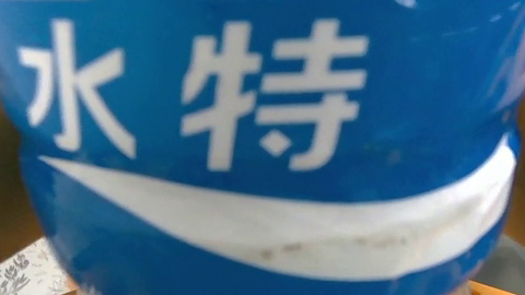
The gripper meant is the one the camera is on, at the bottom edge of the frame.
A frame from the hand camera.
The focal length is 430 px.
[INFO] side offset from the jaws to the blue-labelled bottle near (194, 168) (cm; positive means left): 1
